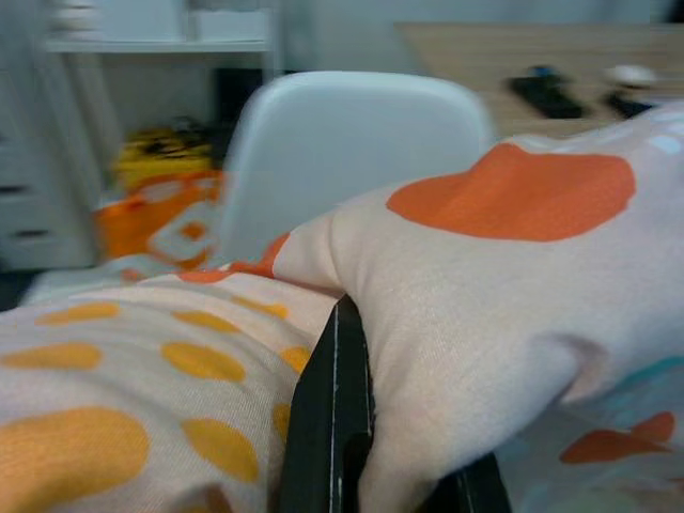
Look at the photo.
For this image, determine the depth of the point at (418, 344).
a. 12 centimeters
b. 6 centimeters
c. 21 centimeters
Answer:
b
For this image, determine the depth of the point at (335, 269).
a. 20 centimeters
b. 11 centimeters
Answer:
b
For this image, determine the depth of the point at (574, 322).
a. 6 centimeters
b. 10 centimeters
Answer:
a
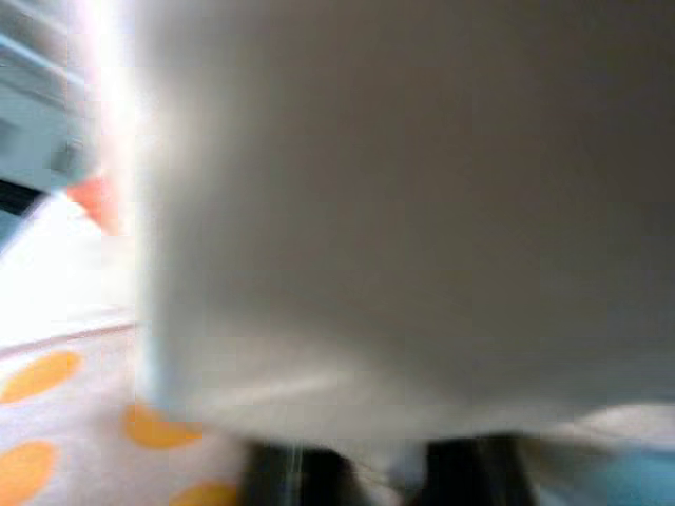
For this image, determine the depth of the point at (567, 239).
a. 56 centimeters
b. 26 centimeters
c. 5 centimeters
d. 12 centimeters
Answer:
c
For this image, determine the depth of the point at (228, 185).
a. 6 centimeters
b. 12 centimeters
Answer:
a
For this image, determine the depth of the point at (182, 116).
a. 6 centimeters
b. 9 centimeters
Answer:
a
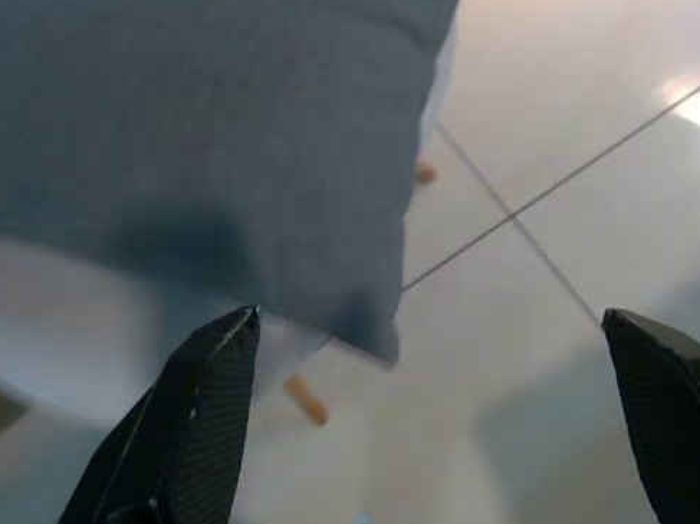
For this image, determine the depth of the point at (232, 234).
a. 26 centimeters
b. 13 centimeters
Answer:
a
For this image, determine the depth of the point at (351, 237).
a. 47 centimeters
b. 14 centimeters
c. 26 centimeters
Answer:
c
For this image, determine the depth of the point at (131, 121).
a. 37 centimeters
b. 27 centimeters
c. 52 centimeters
d. 19 centimeters
Answer:
b
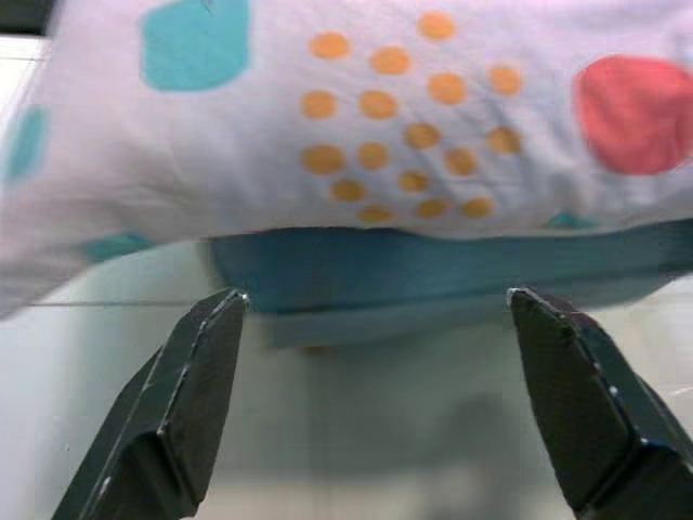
For this image, determine the depth of the point at (509, 125).
a. 20 centimeters
b. 34 centimeters
c. 57 centimeters
d. 12 centimeters
Answer:
a
For this image, determine the depth of the point at (593, 329).
a. 5 centimeters
b. 8 centimeters
Answer:
b
For this image, determine the depth of the point at (172, 482).
a. 14 centimeters
b. 7 centimeters
c. 4 centimeters
Answer:
b
